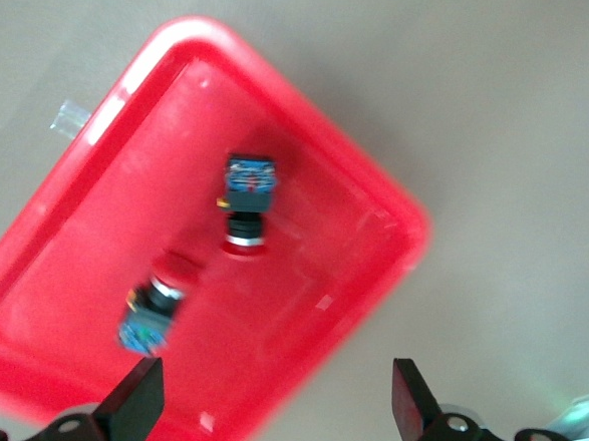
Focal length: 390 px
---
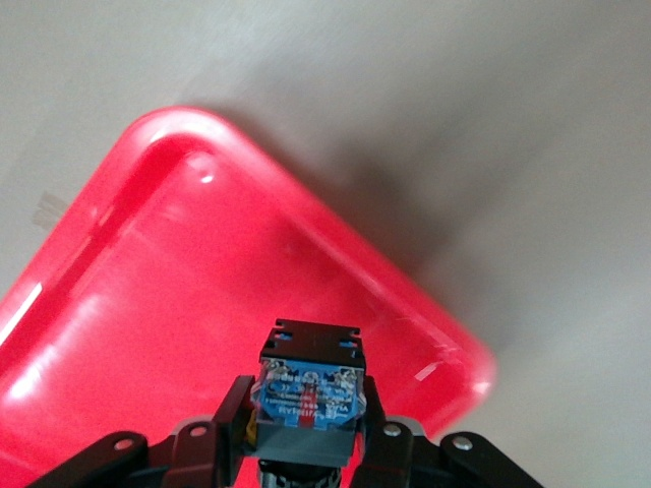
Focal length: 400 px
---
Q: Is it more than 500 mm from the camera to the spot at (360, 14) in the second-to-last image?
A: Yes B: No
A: B
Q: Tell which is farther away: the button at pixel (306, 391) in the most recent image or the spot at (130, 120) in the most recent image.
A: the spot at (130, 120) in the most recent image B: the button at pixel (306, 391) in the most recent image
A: A
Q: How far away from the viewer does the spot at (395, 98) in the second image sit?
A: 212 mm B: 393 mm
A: A
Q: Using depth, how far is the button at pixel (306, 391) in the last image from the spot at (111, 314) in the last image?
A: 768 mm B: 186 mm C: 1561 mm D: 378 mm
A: B
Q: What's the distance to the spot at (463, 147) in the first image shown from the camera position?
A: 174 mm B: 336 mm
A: B
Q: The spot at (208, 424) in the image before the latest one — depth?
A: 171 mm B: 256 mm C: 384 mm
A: C
